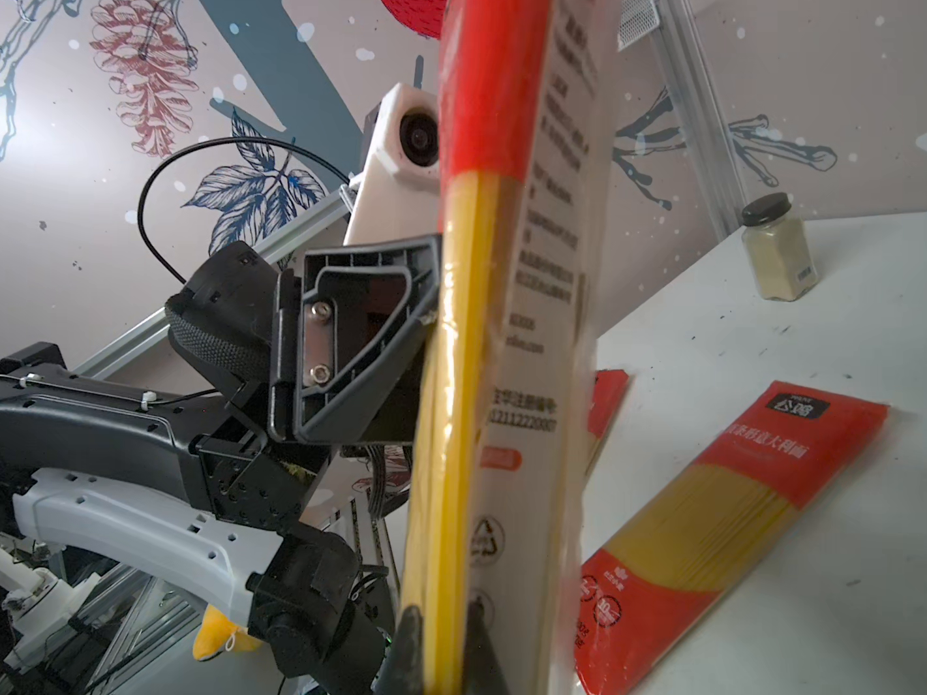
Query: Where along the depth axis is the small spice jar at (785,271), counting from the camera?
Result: 48.2 centimeters or so.
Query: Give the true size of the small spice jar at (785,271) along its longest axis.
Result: I'd guess 11.3 centimeters.
